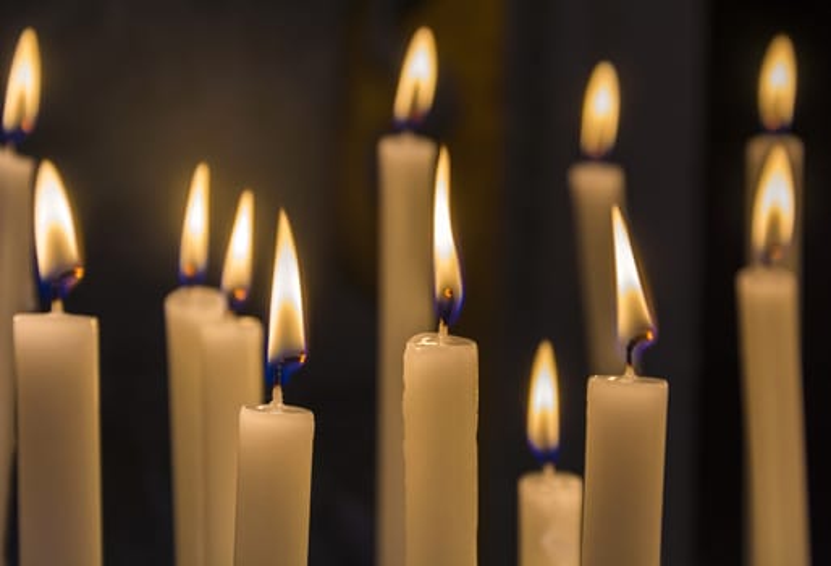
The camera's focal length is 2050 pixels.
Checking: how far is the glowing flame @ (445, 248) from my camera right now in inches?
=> About 16.7 in from the camera.
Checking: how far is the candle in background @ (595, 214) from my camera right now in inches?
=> About 21.1 in from the camera.
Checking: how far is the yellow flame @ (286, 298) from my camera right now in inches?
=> About 16.4 in from the camera.
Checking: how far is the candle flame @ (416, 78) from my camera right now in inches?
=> About 20.7 in from the camera.
